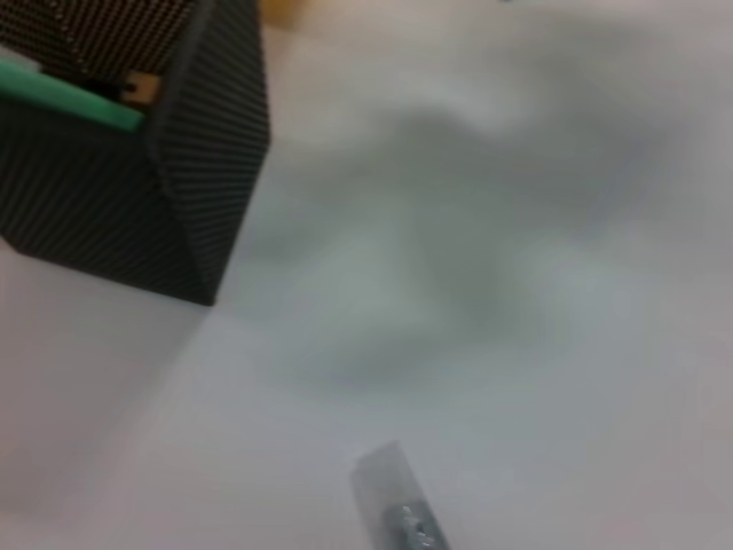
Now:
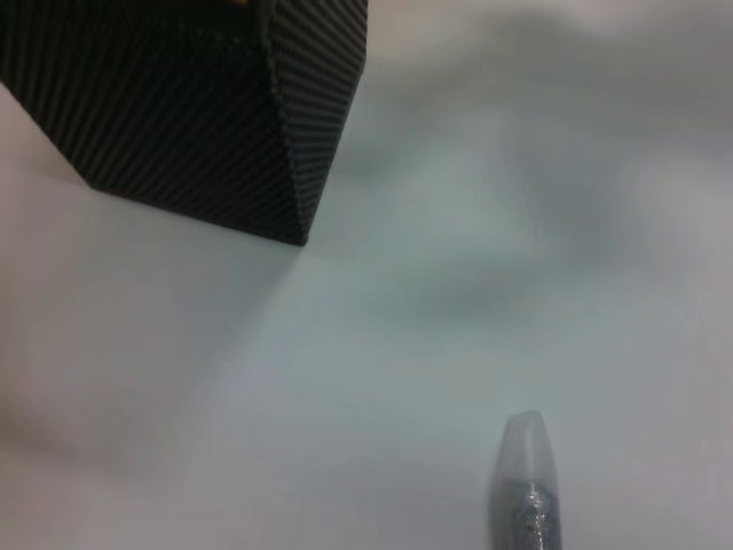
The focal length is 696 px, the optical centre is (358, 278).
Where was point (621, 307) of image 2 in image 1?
[489, 363]
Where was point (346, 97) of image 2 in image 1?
[251, 175]
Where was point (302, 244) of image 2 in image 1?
[211, 305]
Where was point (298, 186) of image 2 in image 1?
[200, 258]
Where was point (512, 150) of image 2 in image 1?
[400, 223]
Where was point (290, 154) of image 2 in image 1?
[188, 234]
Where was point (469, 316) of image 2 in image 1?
[357, 371]
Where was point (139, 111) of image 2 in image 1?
[54, 197]
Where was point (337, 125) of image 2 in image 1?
[242, 200]
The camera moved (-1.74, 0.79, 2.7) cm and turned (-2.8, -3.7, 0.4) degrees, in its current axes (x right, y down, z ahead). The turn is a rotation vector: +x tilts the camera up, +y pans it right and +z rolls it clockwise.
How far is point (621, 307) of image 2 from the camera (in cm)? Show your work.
In image 1: (489, 363)
Lens distortion: small
Corrected for the turn = (489, 363) rotated by (2.8, 3.7, -0.4) degrees = (536, 329)
Parallax in x = 536 - 621 = -85 px
Pixels from centre = 536 - 358 = 178 px
Depth = (focal length * move right - pixels from centre * move ahead) / parallax = (696 * (-1.74) - 178 * 2.7) / (-85) = (-1211.04 - 480.6) / (-85) = -1691.64 / (-85) = 19.9 cm
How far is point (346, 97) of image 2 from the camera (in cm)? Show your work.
In image 1: (251, 175)
Lens distortion: small
Corrected for the turn = (251, 175) rotated by (2.8, 3.7, -0.4) degrees = (295, 141)
Parallax in x = 295 - 346 = -51 px
Pixels from centre = 295 - 358 = -63 px
Depth = (focal length * move right - pixels from centre * move ahead) / parallax = (696 * (-1.74) - (-63) * 2.7) / (-51) = (-1211.04 - (-170.1)) / (-51) = -1040.94 / (-51) = 20.4 cm
